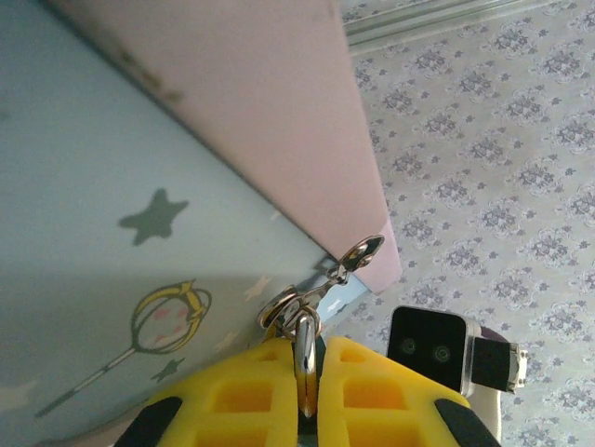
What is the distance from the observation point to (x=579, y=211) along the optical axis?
1.860ft

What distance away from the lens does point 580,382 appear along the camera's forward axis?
0.552 meters

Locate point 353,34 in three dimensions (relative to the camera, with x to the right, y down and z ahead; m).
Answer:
(0.094, -0.342, 0.657)

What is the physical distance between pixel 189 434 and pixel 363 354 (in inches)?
1.61

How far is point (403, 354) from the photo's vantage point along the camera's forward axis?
19.6 centimetres

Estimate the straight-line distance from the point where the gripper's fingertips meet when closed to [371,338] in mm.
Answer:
584

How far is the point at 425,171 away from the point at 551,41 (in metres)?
0.289

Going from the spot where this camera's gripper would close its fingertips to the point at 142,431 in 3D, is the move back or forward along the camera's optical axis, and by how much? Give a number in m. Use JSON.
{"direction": "back", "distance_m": 0.038}

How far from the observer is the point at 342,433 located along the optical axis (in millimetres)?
54

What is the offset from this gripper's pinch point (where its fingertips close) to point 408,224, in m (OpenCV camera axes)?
(0.184, -0.034, 0.543)

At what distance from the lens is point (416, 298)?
62.5 cm

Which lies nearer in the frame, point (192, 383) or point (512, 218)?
point (192, 383)

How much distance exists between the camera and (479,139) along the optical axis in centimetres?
61.3

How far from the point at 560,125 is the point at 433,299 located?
347 mm

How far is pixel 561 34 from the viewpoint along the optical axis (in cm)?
58.9

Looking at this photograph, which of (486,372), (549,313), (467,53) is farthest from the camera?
(467,53)

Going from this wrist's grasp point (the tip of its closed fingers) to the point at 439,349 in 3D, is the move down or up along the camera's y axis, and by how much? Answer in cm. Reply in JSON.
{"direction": "down", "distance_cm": 2.9}

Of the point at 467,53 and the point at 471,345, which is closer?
the point at 471,345

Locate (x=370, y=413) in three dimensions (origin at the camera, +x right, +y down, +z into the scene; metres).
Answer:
(0.011, 0.031, 0.059)

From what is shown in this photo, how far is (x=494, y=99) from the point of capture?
61.1 cm

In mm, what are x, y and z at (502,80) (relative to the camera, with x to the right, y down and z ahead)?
(338, -242, 609)

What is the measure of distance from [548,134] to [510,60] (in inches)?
5.48

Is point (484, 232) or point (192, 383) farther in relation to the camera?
point (484, 232)

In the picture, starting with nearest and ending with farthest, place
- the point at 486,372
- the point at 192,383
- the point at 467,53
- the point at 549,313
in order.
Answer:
1. the point at 192,383
2. the point at 486,372
3. the point at 549,313
4. the point at 467,53

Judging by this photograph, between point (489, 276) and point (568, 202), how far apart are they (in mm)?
167

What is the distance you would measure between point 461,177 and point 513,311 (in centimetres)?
23.3

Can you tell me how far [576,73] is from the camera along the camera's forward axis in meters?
0.579
